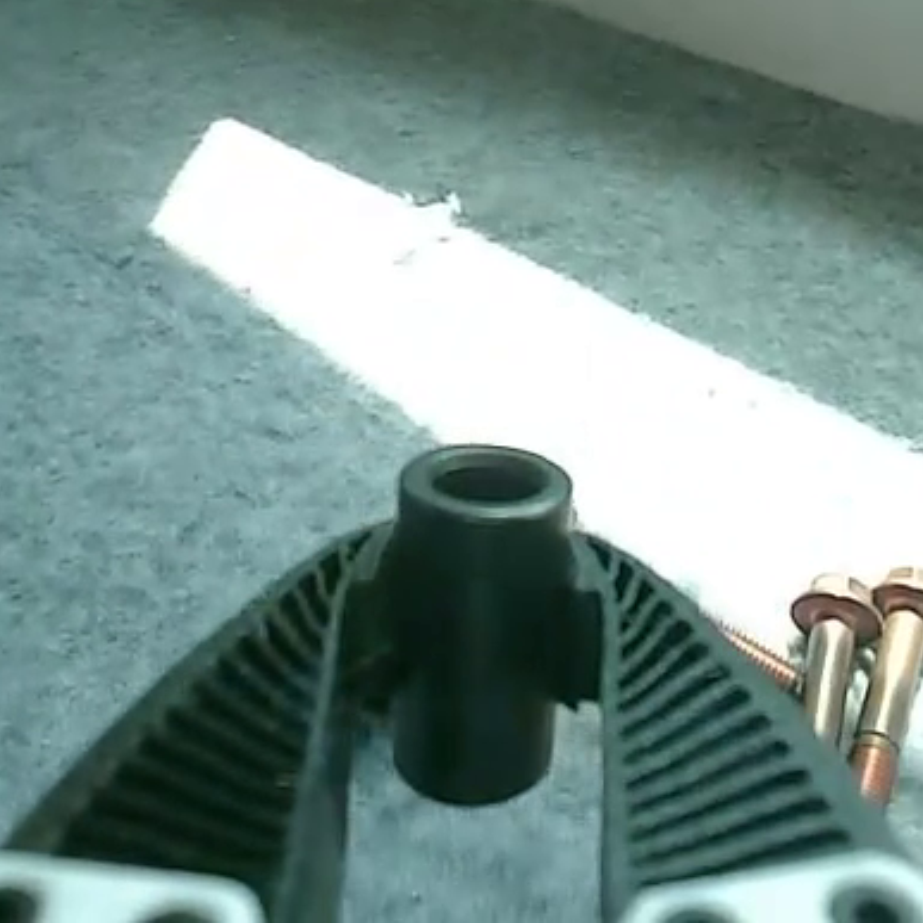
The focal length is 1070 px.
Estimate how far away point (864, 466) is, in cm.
30.1
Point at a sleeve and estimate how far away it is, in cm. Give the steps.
Location: (480, 618)
Edges: (485, 447), (485, 804)
Apparent size = 804 − 447 = 357 px
Physical size ≈ 3.9 cm
Distance from the camera = focal length × physical size ÷ apparent size = 1070 × 3.9 ÷ 357 = 11.7 cm
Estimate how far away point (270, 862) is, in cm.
8.0
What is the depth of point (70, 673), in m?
0.239
